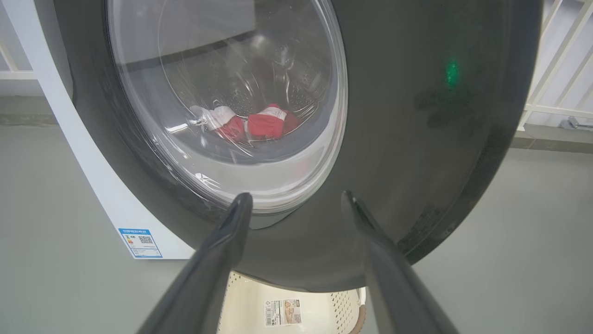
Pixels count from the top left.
How distant is pixel (502,222) from pixel (479,232) (cm)?
Answer: Approx. 14.1 centimetres.
How far is pixel (479,232) from where the picture was taken (cm)?
Answer: Approx. 77.2 centimetres.
dist pixel (129,209) to pixel (147,279) (cm)?
Answer: Approx. 21.0 centimetres.
Let me know the depth of pixel (151,240). (in cm)
Answer: Approx. 52.5 centimetres.
Pixel (80,206): less than 120 centimetres from camera?
Answer: Yes.
Does pixel (502,222) or pixel (81,306) sit farther from the camera?
Answer: Pixel (502,222).
What's the distance to pixel (129,209) from the camera position (cm)?
Answer: Approx. 46.1 centimetres.
